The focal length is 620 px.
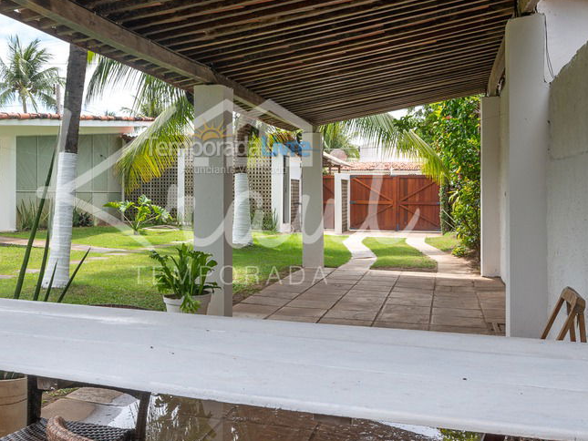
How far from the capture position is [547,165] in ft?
14.7

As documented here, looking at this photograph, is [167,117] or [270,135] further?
[270,135]

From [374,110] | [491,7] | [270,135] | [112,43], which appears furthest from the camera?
[270,135]

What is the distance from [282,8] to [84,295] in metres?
3.98

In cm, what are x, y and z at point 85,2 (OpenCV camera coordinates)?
(-119, -124, 335)

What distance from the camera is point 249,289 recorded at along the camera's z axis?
7566mm

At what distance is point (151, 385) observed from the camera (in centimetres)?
136

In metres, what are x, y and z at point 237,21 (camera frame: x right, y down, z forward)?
(-0.38, -1.34, 4.06)

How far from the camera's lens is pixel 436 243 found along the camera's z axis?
544 inches

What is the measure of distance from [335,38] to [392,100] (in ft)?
12.4

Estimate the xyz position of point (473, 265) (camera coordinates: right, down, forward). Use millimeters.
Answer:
(2762, 687, 9994)

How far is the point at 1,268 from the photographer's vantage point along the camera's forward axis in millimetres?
8069

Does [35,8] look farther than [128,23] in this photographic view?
No

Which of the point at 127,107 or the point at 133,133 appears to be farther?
the point at 127,107

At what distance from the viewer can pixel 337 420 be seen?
3505 millimetres

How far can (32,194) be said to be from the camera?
1286cm

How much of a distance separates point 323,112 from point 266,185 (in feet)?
24.1

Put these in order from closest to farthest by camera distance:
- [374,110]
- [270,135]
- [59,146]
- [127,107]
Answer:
1. [59,146]
2. [374,110]
3. [270,135]
4. [127,107]

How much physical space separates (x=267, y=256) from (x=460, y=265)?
3.16 meters

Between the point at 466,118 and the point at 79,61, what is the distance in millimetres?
5964

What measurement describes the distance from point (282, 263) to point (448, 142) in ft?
10.7

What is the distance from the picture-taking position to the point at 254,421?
342cm

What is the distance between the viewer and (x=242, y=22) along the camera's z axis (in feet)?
13.2
